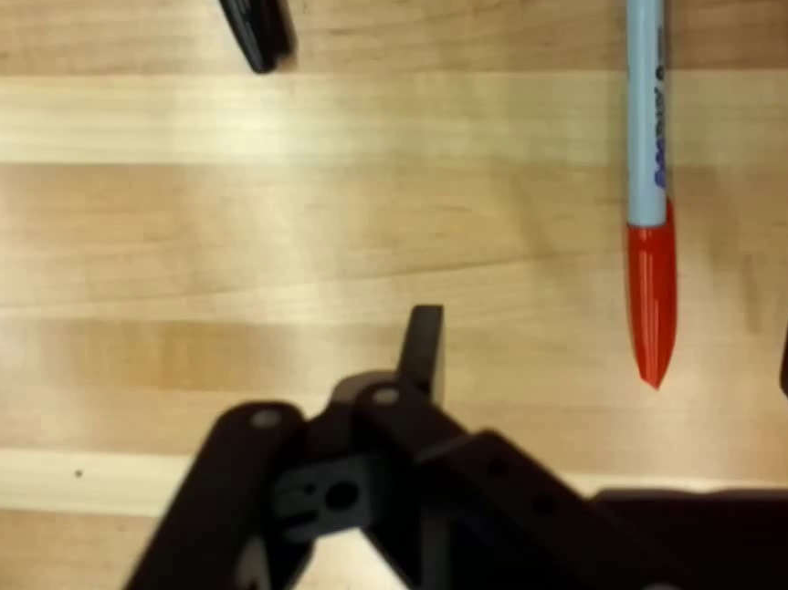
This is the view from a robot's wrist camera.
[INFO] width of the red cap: 0.5 inches
